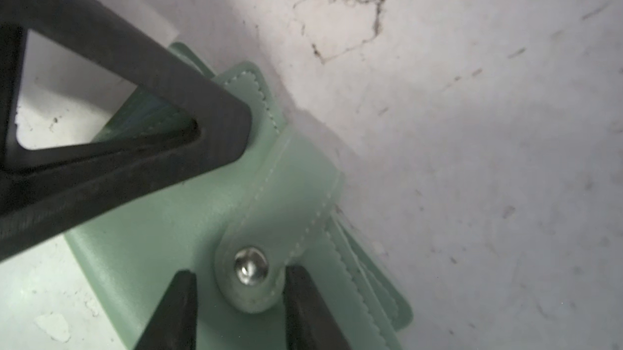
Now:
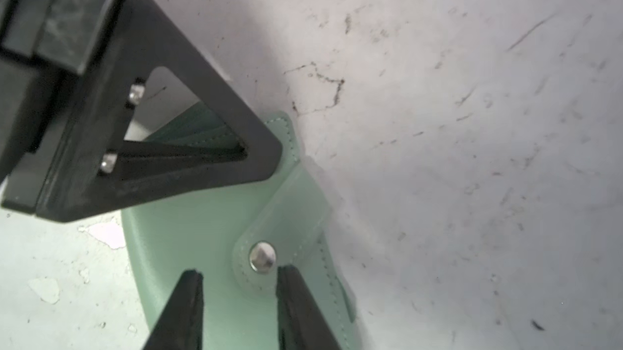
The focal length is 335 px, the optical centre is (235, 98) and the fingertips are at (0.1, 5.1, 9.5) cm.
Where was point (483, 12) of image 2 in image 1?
out of view
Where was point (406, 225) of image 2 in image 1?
[515, 195]
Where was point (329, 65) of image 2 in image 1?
out of view
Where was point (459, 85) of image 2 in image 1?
out of view
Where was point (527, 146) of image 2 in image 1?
out of view
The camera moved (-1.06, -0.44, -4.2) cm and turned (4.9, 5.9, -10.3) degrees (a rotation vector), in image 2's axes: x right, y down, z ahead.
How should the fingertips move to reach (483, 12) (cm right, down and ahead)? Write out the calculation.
In image 1: out of view, so can't triangulate
Estimated depth ≈ 13.3 cm
Right of the camera ≈ 9.9 cm
Down from the camera ≈ -3.2 cm
Offset = (right, down, depth) − fingertips = (9.9, -3.2, 13.3) − (0.1, 5.1, 9.5) = (9.8, -8.3, 3.8) cm
Between the fingers? no
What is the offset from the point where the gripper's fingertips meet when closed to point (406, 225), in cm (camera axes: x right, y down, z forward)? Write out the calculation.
In image 1: (515, 195)
Lens distortion: small
Without the rotation = (515, 195) rotated by (-4.9, -5.9, 10.3) degrees = (446, 263)
Disparity in x = 446 − 406 = 40 px
Pixels from centre = 446 − 235 = 211 px
Depth = (focal length × move right − pixels from centre × move ahead) ÷ disparity = (335 × (-1.06) − 211 × (-4.2)) ÷ 40 = (-355.1 − (-886.2)) ÷ 40 = 531.1 ÷ 40 = 13.3 cm
Right of the camera ≈ 6.8 cm
Down from the camera ≈ 4.7 cm
Offset = (right, down, depth) − fingertips = (6.8, 4.7, 13.3) − (0.1, 5.1, 9.5) = (6.7, -0.4, 3.8) cm
Between the fingers? no
